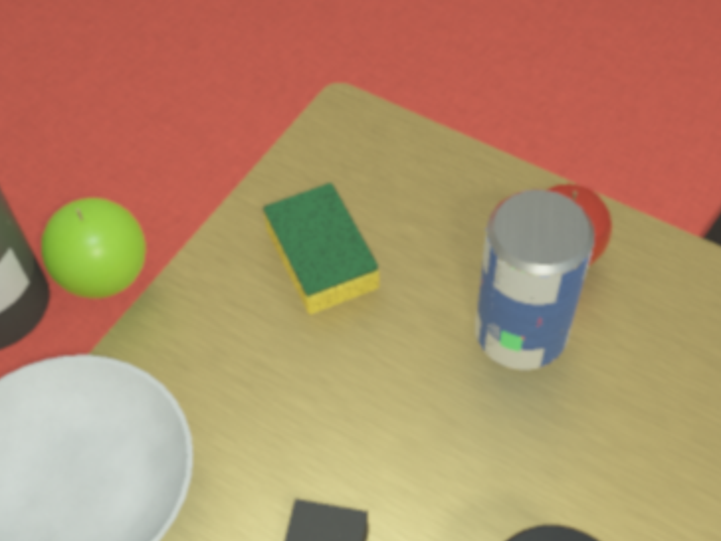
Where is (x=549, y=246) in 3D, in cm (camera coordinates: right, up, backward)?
(11.4, 1.4, -61.3)

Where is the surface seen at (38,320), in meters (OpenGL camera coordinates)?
(-0.231, -0.036, -0.737)

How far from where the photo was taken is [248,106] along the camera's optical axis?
0.859 meters

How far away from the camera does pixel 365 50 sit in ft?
2.932

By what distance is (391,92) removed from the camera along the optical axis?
2.834 feet

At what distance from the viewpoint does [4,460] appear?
668mm

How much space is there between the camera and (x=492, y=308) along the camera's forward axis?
66.0cm

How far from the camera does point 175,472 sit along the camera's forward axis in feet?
2.113

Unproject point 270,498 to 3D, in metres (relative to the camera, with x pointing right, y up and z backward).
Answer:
(-0.059, -0.148, -0.654)

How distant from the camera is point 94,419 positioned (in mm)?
684

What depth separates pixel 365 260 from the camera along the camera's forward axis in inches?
28.61

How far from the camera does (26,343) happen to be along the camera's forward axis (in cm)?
73.0
